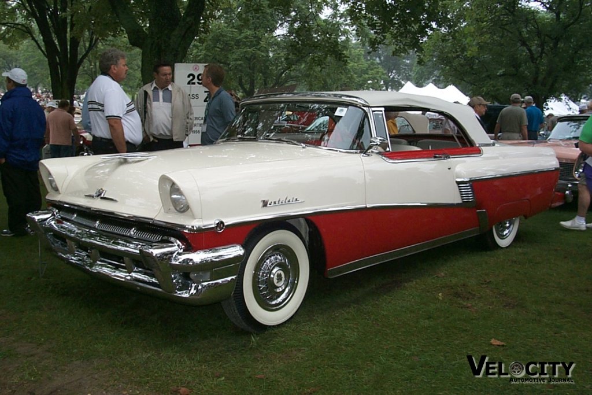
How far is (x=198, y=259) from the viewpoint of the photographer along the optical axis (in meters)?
3.06

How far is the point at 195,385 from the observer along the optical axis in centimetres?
294

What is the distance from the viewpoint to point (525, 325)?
148 inches

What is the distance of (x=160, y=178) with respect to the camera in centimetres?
320

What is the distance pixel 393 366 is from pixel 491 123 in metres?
12.5

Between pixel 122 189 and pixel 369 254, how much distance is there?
1.83 m

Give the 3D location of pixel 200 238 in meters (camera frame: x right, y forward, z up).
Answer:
(-0.54, 3.11, -0.23)

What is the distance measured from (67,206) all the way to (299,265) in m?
1.67

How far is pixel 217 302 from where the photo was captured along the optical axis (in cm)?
322

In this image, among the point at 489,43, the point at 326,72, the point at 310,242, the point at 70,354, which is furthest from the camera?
the point at 326,72

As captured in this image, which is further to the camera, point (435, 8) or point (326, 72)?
point (326, 72)

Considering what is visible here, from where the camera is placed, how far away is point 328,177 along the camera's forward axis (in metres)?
3.82

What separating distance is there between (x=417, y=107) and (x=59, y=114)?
7683mm

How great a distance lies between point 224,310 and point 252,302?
181mm

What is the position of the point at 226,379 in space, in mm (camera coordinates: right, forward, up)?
(-376, 3006, -984)

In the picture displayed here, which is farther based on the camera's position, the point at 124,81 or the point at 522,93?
the point at 124,81

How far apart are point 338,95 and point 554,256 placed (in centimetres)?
284

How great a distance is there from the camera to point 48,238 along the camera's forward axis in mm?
3996

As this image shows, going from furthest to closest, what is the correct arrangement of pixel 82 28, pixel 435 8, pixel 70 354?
pixel 82 28, pixel 435 8, pixel 70 354

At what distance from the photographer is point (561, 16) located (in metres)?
21.3

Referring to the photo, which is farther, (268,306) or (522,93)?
(522,93)

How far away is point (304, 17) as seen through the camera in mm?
13938

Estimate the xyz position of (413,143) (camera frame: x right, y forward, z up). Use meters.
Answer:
(1.21, 5.73, 0.55)
